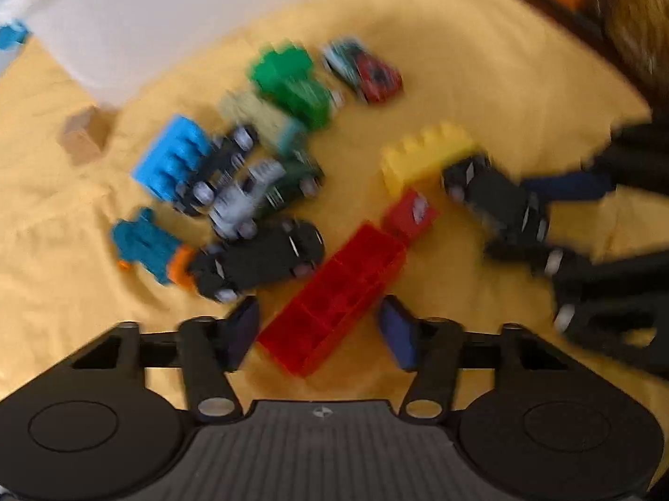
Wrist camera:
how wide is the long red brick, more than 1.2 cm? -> yes
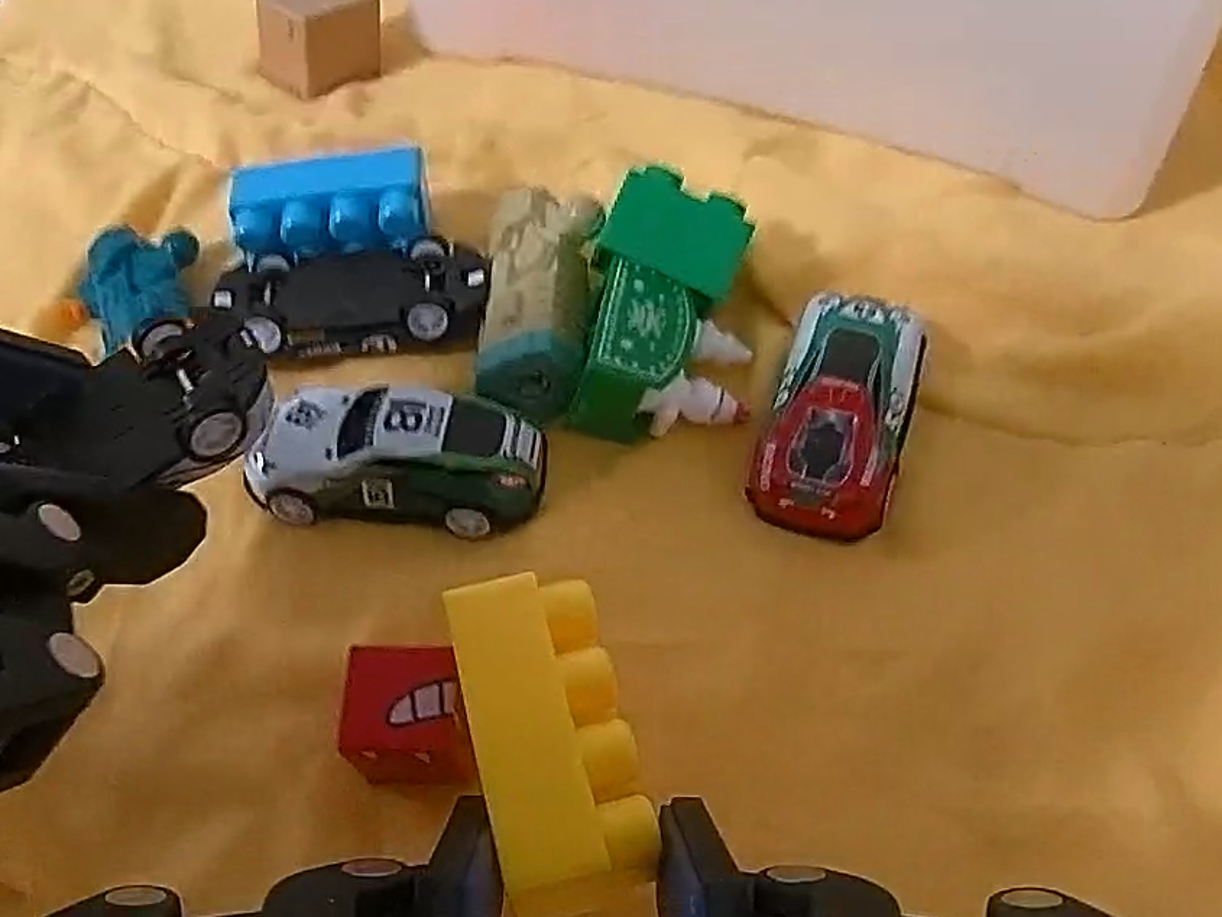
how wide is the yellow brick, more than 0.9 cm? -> yes
